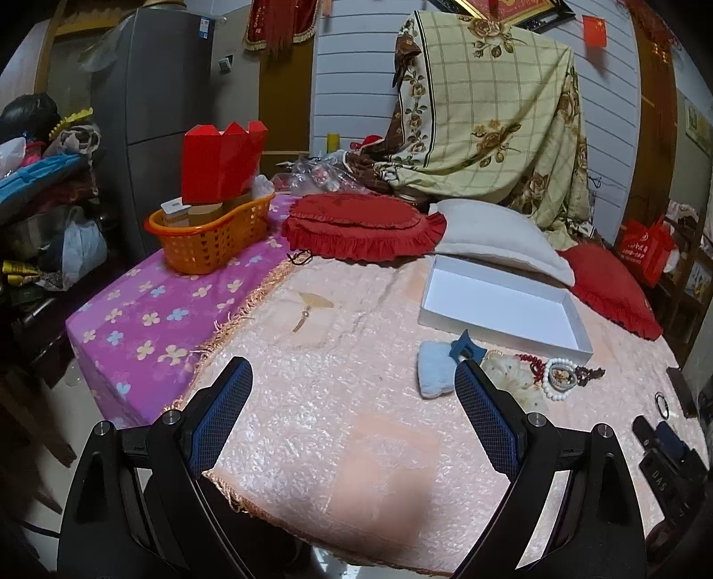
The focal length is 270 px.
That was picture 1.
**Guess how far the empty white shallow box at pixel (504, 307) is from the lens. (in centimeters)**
Roughly 48.3cm from the viewpoint.

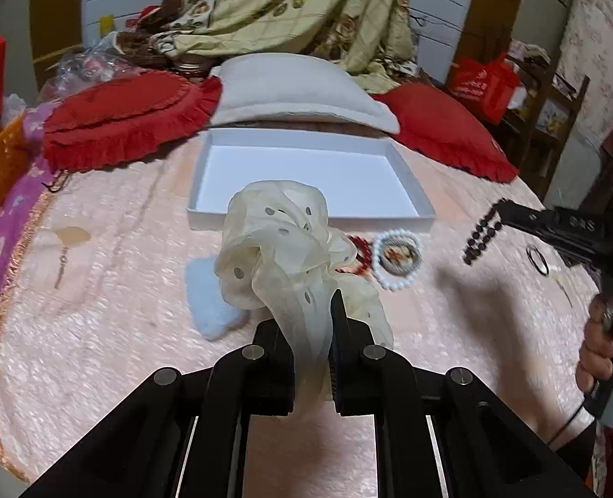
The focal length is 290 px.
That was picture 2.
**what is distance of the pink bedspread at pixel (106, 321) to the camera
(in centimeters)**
That's 23.5cm.

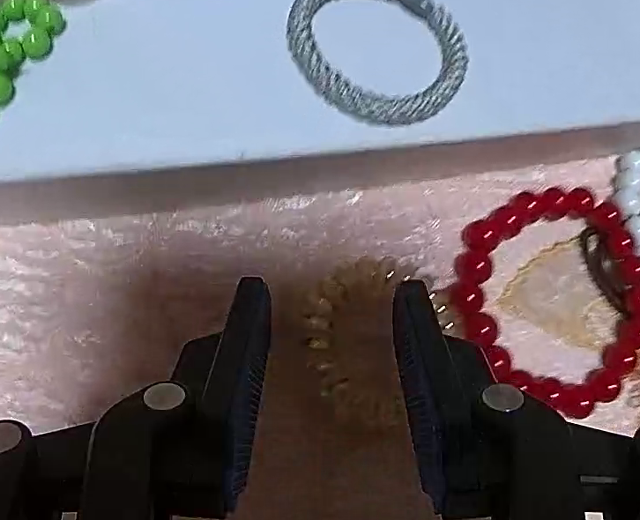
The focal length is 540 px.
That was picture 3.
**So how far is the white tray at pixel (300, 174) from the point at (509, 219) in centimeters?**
They're about 6.0cm apart.

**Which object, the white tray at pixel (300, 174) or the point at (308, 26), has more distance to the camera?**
The farther one is the point at (308, 26).

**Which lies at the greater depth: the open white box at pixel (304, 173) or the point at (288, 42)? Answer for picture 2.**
My answer is the point at (288, 42).

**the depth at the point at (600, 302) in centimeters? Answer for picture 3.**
Looks like 14.2cm.

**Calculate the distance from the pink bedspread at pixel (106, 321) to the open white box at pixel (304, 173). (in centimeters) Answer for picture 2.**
Just about 34.9cm.

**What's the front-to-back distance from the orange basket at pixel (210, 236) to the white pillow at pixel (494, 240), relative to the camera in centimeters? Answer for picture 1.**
My estimate is 9.9cm.

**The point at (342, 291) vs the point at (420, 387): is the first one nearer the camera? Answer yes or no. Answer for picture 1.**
no

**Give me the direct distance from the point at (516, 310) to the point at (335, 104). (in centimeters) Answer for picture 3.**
7.8cm

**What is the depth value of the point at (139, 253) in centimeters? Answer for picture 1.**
The camera is 97.2cm from the point at (139, 253).

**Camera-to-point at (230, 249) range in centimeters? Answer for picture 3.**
Roughly 13.6cm from the viewpoint.

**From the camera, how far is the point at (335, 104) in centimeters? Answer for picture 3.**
15.3cm, roughly.

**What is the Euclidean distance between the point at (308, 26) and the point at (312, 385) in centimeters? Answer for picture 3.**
10.9cm

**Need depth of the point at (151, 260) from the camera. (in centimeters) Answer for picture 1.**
Maybe 57.7cm.

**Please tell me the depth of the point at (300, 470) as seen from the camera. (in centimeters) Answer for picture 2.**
The camera is 18.5cm from the point at (300, 470).

